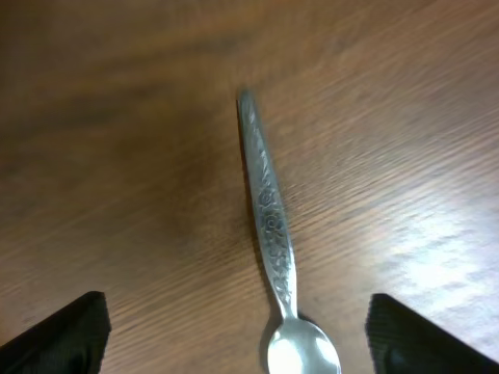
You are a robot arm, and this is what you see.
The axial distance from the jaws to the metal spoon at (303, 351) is 2.5 cm.
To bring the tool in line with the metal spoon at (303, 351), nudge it right.
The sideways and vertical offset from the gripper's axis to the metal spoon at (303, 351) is 2.8 cm right and 4.7 cm down.
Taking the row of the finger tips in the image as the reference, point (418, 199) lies above it.
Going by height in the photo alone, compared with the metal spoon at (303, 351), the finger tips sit higher.
